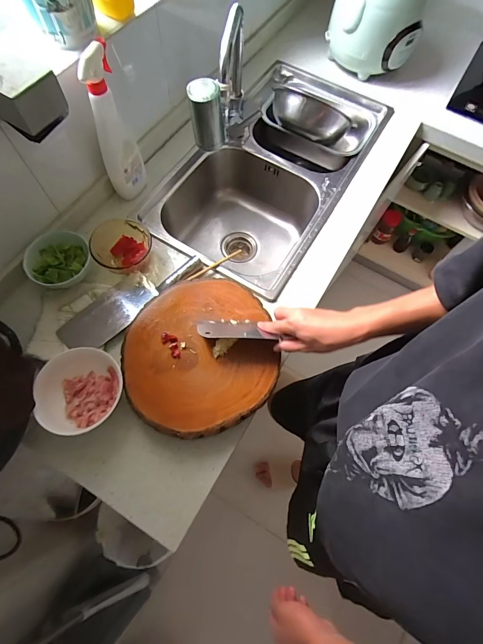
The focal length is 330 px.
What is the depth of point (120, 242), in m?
0.69
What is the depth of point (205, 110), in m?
0.59
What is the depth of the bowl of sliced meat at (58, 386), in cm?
58.4
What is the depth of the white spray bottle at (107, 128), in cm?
66.1
